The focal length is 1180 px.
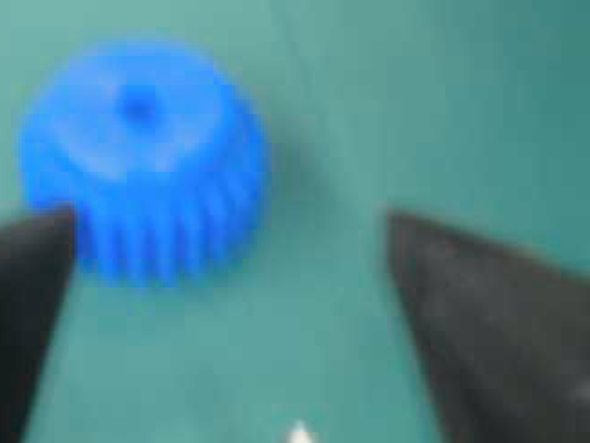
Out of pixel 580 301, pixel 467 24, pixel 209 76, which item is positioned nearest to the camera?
pixel 580 301

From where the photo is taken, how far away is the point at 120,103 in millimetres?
371

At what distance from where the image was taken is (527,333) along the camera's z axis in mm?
110

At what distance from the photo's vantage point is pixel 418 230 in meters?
0.15

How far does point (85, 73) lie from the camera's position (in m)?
0.38

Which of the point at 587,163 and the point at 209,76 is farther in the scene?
the point at 587,163

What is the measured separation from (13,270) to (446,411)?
53 millimetres

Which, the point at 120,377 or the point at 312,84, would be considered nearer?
the point at 120,377

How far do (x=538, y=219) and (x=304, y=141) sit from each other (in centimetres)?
8.5

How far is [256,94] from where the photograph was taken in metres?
0.43

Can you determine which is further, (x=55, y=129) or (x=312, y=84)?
(x=312, y=84)

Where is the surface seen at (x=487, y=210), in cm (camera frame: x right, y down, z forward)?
(6.5, -0.4, 40.3)

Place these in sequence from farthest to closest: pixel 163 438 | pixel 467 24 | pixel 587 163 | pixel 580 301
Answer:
1. pixel 467 24
2. pixel 587 163
3. pixel 163 438
4. pixel 580 301

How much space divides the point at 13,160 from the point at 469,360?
0.995 feet

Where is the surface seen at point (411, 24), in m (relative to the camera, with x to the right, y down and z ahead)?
(0.046, -0.078, 0.467)

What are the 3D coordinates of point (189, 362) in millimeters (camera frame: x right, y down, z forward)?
(-32, 43, 356)

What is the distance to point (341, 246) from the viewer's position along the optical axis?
389 mm

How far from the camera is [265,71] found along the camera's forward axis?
445 millimetres

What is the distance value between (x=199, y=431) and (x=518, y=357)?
23.9cm

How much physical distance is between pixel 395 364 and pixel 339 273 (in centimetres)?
3.8

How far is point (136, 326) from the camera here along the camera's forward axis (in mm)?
364

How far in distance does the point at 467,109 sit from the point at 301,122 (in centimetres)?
6.2

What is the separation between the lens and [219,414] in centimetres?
34.5
